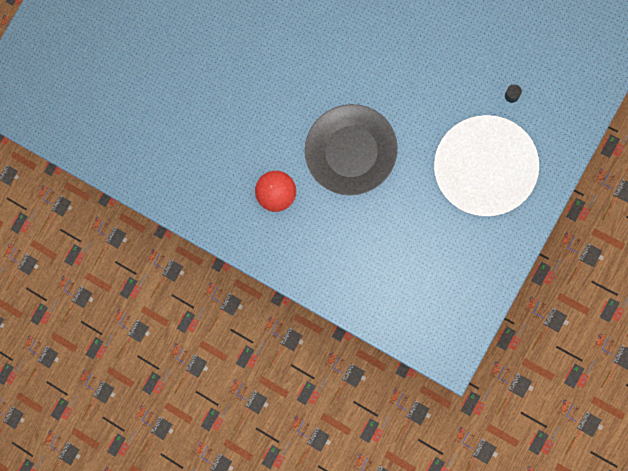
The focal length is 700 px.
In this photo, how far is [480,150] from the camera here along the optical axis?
1353 millimetres

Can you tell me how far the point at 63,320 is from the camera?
2.168 metres

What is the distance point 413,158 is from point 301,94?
10.25 inches

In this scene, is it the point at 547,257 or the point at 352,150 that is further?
the point at 547,257

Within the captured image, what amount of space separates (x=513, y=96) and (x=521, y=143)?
91mm

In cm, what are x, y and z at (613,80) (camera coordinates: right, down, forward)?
(57.2, -29.6, 134.2)

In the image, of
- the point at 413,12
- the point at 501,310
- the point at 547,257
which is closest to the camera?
the point at 501,310

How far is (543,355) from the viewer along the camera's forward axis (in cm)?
198.6

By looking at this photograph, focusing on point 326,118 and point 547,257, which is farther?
point 547,257

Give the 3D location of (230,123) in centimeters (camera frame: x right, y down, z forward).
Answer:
(-16.9, -22.7, 142.5)

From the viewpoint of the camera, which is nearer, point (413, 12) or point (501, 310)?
point (501, 310)

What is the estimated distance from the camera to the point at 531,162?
1.326 metres

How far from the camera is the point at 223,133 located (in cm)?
142.4

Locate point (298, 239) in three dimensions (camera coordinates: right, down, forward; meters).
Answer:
(-0.030, 0.008, 1.380)

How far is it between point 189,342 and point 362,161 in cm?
98.9

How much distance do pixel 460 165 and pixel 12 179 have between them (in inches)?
60.29

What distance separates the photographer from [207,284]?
2127mm

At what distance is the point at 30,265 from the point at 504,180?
153.4cm

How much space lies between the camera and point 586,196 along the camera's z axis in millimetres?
2022

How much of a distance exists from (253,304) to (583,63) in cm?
115.8

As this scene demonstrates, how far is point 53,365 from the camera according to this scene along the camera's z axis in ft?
7.072

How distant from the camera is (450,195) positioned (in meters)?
1.336

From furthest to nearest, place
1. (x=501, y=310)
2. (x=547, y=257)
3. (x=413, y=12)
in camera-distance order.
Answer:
(x=547, y=257) > (x=413, y=12) > (x=501, y=310)
